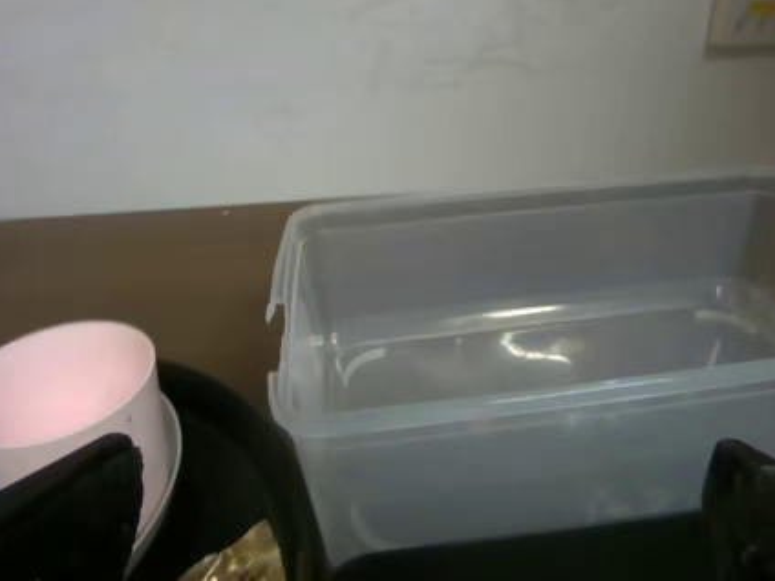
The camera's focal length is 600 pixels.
Which side of centre would the tub located at (626, 344) appear on in a copy of this photo wrongly mirrored left-to-right once, right or left?
Answer:
left
Would shoving the pink cup located at (57, 401) leftward bring it closer to the middle of the picture?
Answer:
no
If a left-to-right scan line sweeps across the photo, does it pass the gripper after or before the pink cup located at (57, 401)?
Answer:
after
